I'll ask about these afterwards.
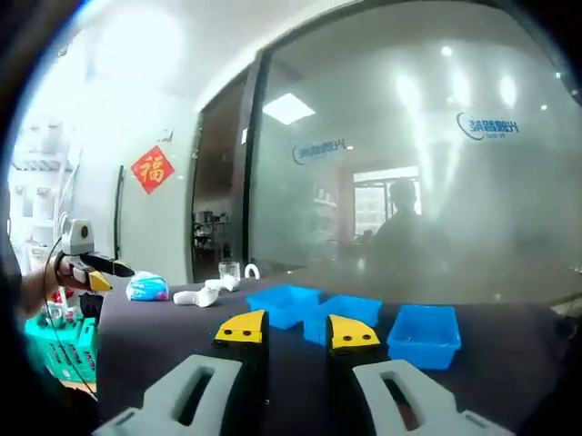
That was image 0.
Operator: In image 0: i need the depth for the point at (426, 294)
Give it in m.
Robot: Somewhere near 0.456 meters.
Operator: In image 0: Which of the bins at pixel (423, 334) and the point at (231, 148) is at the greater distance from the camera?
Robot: The point at (231, 148).
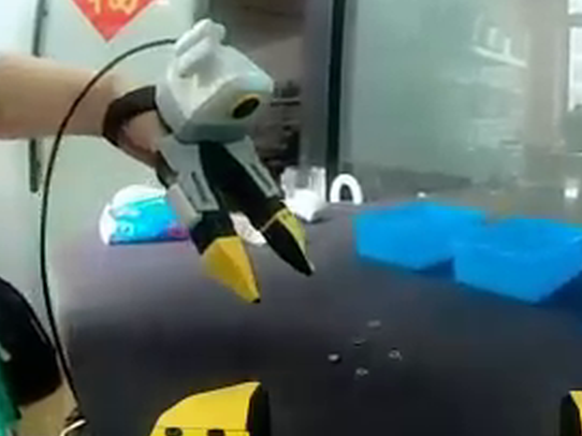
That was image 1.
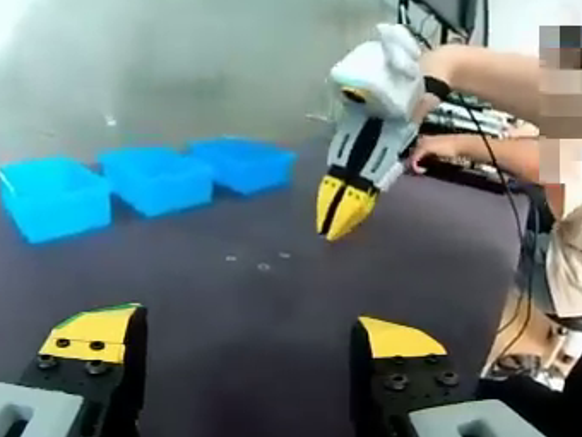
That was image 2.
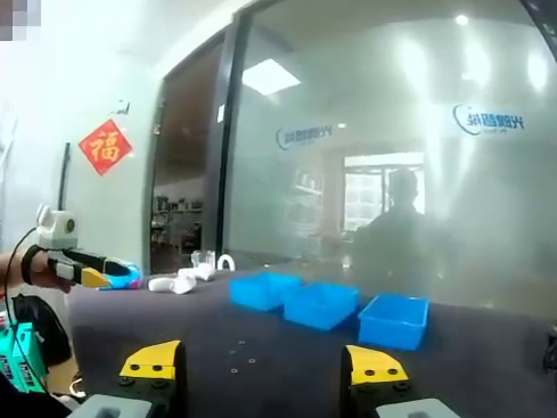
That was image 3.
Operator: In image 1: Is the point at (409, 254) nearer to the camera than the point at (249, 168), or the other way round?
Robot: It's the point at (249, 168).
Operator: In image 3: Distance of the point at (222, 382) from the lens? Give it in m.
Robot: Somewhere near 0.232 meters.
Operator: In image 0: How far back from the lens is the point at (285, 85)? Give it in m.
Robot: Around 0.831 meters.
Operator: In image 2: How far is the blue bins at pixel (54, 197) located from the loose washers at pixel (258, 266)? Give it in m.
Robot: Straight line: 0.233 meters.
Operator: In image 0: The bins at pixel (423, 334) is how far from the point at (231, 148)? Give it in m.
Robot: That's roughly 1.517 meters.
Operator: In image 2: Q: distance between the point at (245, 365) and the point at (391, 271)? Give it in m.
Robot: approx 0.204 meters
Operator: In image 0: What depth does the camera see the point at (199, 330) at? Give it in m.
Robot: 0.316 meters or so.
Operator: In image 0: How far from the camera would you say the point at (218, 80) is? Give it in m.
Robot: 1.336 meters from the camera.
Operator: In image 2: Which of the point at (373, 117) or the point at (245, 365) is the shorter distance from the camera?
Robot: That's the point at (245, 365).
